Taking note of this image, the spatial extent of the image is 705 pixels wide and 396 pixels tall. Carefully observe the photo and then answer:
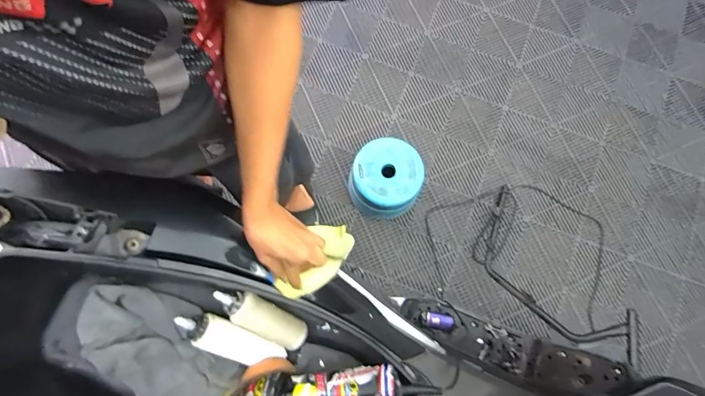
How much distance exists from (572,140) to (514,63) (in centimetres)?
39.2

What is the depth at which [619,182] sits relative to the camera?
4.593 feet

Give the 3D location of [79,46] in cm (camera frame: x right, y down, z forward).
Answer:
(-21.9, -12.2, 29.4)

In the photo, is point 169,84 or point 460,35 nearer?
point 169,84

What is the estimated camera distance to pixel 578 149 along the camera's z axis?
1427mm

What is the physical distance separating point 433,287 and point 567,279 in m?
0.490

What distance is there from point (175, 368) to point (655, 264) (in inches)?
62.31

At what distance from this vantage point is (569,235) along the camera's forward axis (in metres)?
1.367

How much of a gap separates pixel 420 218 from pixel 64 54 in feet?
3.923

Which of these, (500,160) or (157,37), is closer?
(157,37)

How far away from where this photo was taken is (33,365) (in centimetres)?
54.6

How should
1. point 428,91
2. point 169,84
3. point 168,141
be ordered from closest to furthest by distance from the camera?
point 169,84
point 168,141
point 428,91

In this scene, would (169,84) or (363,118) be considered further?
(363,118)

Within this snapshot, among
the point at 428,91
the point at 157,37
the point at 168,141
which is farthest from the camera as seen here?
the point at 428,91

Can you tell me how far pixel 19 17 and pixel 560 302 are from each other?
1.501m

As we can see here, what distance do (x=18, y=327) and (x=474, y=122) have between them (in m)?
1.416

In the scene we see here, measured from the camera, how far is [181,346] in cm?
64.6

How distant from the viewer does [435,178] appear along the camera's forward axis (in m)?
1.403

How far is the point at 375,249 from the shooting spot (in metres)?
1.329

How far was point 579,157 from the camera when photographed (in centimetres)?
141.7

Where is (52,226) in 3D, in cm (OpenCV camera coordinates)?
(-44.1, 4.2, 53.8)

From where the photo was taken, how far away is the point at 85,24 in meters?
0.278

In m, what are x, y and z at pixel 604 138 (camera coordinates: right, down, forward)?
(0.988, -0.234, 1.434)
